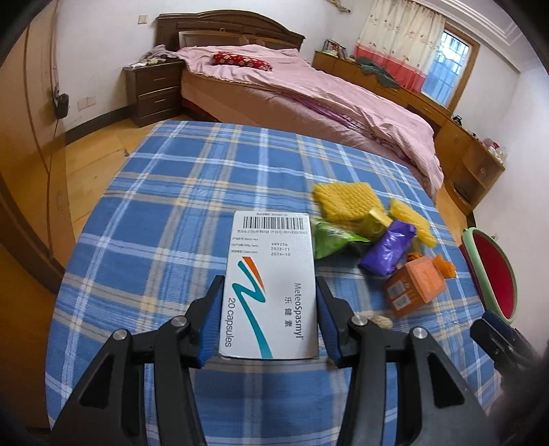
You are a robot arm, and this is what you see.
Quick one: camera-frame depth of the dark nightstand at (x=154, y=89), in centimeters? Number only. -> 117.0
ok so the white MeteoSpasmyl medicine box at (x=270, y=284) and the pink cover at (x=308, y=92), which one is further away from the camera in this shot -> pink cover
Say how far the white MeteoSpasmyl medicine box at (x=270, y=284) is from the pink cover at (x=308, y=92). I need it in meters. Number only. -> 1.065
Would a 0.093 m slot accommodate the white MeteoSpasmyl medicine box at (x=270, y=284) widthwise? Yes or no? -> yes
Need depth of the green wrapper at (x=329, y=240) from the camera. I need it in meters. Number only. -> 0.186
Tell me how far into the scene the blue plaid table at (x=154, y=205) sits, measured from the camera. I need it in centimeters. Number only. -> 19.9
